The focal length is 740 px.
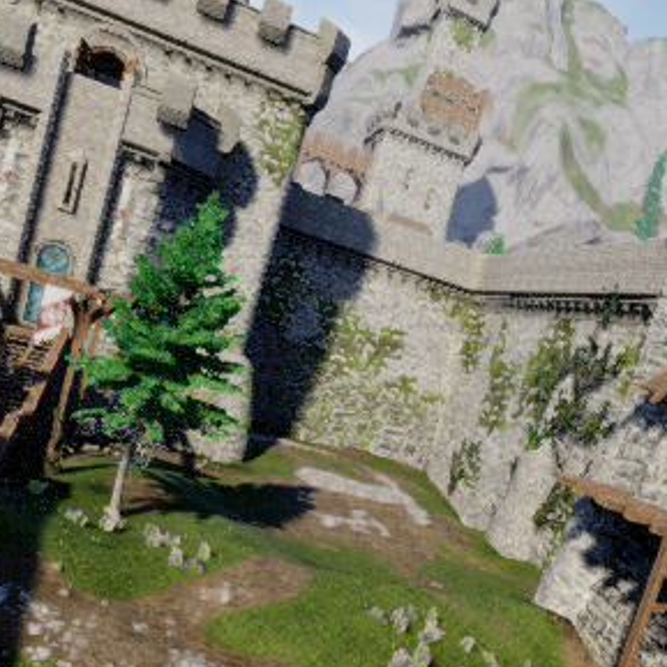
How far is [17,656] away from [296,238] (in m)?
36.8

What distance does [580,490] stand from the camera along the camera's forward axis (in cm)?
2409

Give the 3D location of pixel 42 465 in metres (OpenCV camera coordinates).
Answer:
(-10.79, 5.11, 28.13)

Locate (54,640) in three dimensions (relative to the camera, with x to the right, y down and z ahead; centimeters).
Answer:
(-631, 703, 1645)

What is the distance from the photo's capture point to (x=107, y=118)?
36.1 metres

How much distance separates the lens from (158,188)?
121 ft

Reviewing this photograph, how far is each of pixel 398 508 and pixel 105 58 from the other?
29948 mm

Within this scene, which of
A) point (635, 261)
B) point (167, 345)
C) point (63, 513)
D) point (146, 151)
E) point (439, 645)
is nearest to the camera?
point (439, 645)

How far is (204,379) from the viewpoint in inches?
970

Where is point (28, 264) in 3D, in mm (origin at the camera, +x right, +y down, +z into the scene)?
(-13740, -2827, 35737)

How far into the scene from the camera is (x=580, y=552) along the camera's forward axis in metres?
25.9

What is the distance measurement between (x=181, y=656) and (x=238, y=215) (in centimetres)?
2707

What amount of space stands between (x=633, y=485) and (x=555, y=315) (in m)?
16.9

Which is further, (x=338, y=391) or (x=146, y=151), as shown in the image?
(x=338, y=391)

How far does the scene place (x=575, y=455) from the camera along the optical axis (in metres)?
34.1

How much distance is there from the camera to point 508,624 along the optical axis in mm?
23760

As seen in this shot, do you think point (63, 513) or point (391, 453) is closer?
point (63, 513)

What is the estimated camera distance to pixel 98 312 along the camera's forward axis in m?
27.2

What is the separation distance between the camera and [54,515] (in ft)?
73.8

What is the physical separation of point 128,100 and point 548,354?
24.1 meters

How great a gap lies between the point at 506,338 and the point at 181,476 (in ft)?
73.8

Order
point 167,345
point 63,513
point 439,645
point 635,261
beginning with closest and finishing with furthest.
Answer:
point 439,645 < point 63,513 < point 167,345 < point 635,261

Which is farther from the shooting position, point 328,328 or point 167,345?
point 328,328
